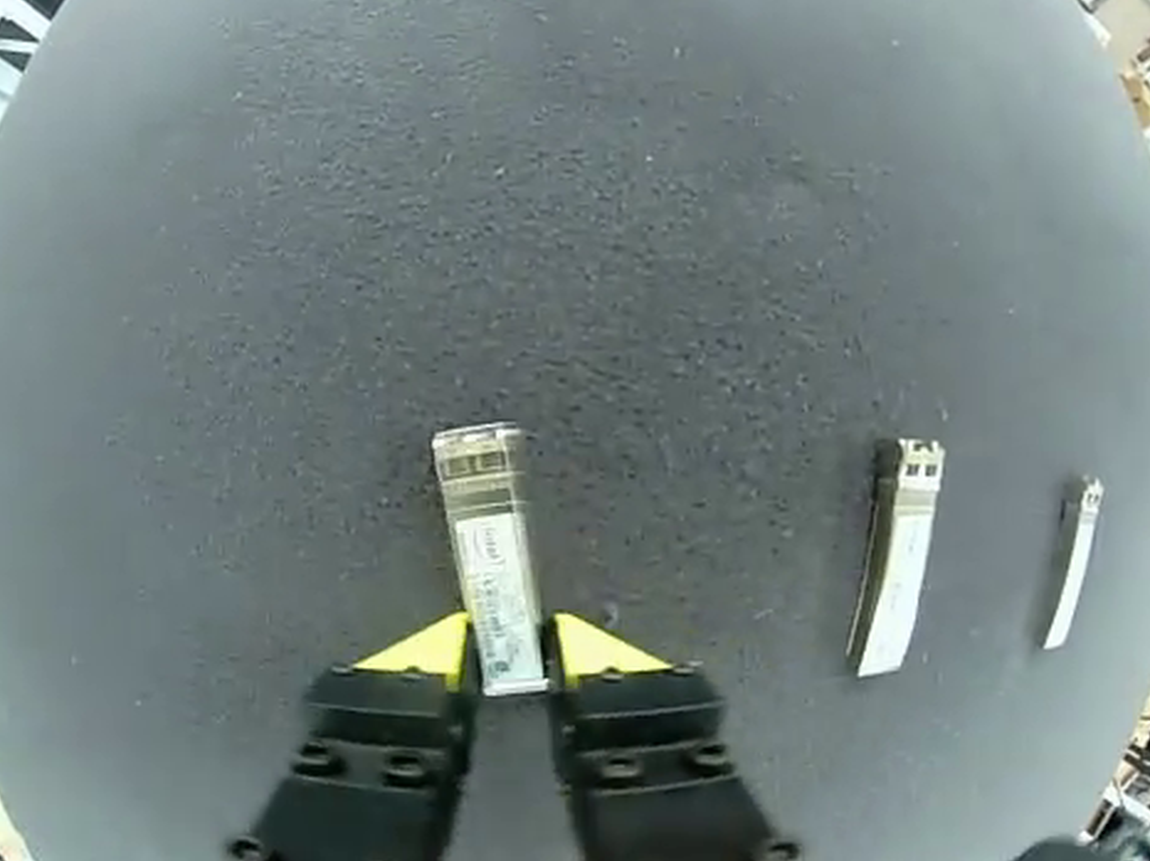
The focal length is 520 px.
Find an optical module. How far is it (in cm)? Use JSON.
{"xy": [489, 524], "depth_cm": 9.9}
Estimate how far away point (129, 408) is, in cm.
11.2
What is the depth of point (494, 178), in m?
0.11
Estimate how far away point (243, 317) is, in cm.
11.1
